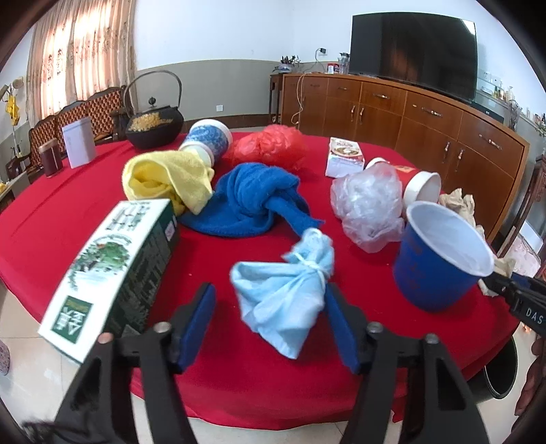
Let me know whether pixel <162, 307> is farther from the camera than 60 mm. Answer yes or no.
yes
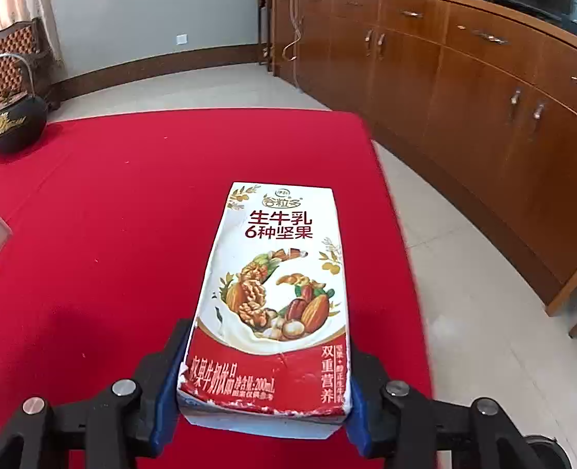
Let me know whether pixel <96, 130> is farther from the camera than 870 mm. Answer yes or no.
no
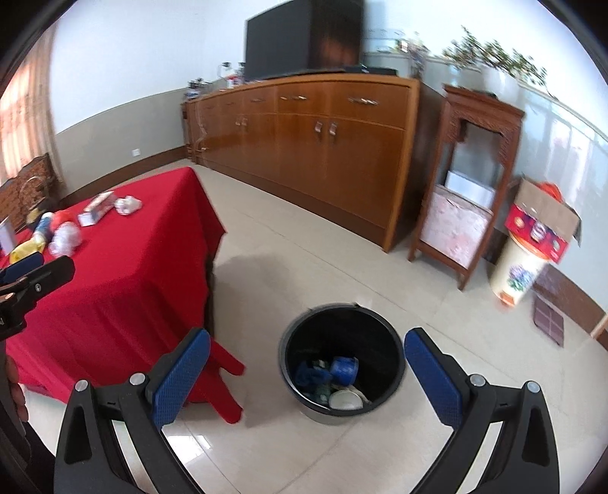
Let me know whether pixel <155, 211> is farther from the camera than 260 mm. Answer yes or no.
yes
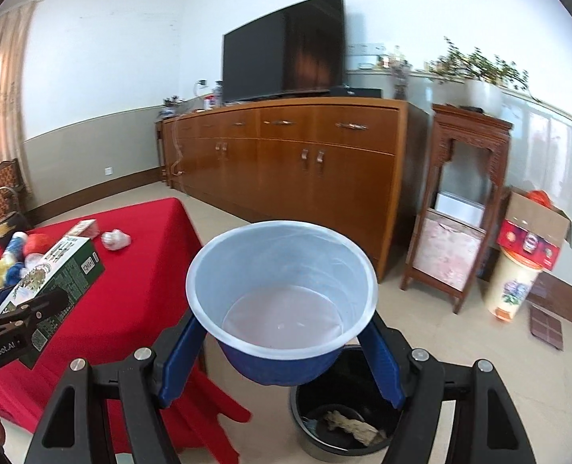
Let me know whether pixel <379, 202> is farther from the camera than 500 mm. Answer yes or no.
yes
